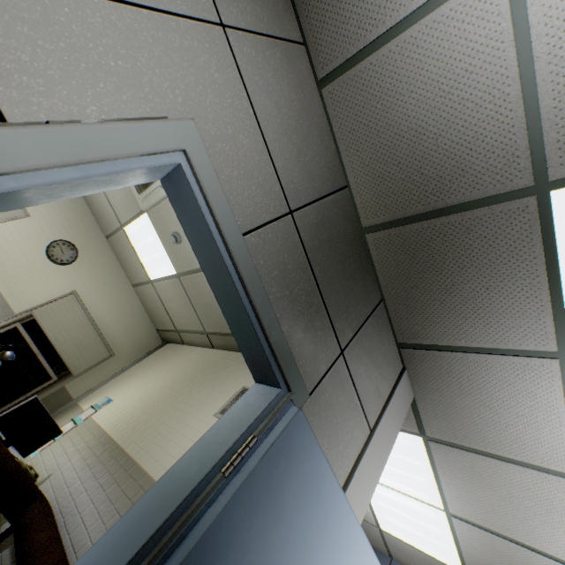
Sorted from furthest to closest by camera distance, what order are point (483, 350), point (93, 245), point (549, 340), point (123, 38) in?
point (93, 245)
point (483, 350)
point (549, 340)
point (123, 38)

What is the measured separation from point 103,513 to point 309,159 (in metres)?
3.07

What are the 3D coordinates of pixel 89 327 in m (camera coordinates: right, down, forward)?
(-3.40, 0.79, 4.98)

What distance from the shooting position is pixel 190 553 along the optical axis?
0.90m

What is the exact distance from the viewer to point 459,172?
62.4 inches

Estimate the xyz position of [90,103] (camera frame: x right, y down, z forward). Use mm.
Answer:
(-617, -575, 908)

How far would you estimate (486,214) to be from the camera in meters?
1.59

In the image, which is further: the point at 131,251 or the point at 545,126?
the point at 131,251

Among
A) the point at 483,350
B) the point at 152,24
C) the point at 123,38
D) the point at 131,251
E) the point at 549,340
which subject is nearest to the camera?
the point at 123,38

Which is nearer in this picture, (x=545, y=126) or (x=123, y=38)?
(x=123, y=38)

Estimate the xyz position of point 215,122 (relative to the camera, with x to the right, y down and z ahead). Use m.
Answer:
(-0.30, -0.71, 1.25)

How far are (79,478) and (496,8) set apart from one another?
178 inches

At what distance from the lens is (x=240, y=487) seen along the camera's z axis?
3.45 ft

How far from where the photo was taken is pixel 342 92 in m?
1.77

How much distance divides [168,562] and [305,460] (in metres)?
0.61

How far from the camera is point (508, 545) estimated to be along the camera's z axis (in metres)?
2.54

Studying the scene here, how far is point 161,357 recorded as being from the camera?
5.09 m

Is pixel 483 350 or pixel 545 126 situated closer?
pixel 545 126

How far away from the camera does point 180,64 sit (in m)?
1.15

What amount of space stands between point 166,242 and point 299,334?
311cm

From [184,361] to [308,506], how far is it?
3.66 meters

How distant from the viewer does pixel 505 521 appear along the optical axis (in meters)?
2.45

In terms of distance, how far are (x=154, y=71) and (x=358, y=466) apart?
2272mm
